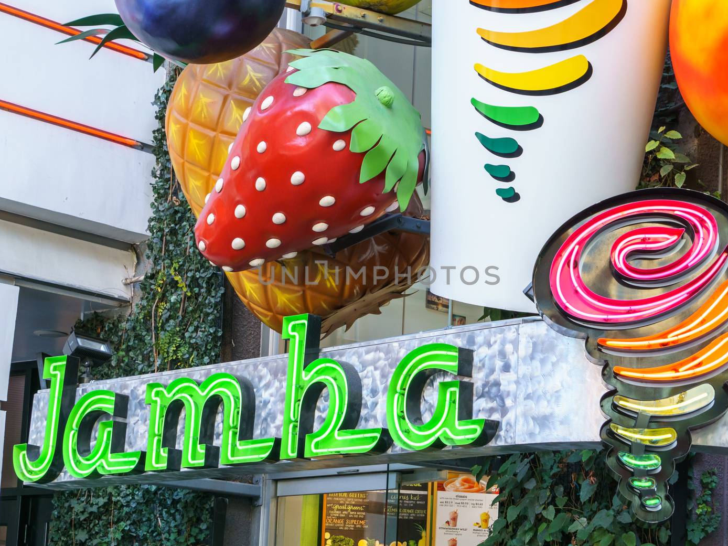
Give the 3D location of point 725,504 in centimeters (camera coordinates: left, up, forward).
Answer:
(-155, -99, 433)

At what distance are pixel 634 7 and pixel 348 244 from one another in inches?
66.5

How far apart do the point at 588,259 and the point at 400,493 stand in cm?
323

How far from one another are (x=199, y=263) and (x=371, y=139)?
11.4 feet

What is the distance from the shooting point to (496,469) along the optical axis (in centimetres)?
514

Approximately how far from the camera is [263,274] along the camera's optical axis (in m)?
5.12

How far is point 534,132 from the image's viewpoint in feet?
13.4

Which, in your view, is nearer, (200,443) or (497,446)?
(497,446)

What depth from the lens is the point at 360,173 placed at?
4294mm

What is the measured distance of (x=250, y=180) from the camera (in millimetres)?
4440

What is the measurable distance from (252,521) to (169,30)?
153 inches

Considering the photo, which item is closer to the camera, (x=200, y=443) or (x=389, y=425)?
(x=389, y=425)

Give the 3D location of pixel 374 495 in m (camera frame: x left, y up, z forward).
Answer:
(-0.06, -1.40, 6.43)

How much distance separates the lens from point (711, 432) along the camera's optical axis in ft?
11.6

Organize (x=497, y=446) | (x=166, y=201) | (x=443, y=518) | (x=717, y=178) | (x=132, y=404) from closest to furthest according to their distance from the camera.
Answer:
(x=497, y=446), (x=717, y=178), (x=132, y=404), (x=443, y=518), (x=166, y=201)

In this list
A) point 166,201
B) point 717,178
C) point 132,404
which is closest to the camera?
point 717,178

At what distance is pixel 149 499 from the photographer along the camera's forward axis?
24.1 ft

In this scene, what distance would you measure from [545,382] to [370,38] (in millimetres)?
3564

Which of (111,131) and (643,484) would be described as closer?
(643,484)

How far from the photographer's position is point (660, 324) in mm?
3228

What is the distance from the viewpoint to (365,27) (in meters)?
5.09

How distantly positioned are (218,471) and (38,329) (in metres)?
4.40

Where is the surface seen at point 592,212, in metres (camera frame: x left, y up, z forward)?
(-0.78, 0.20, 3.45)
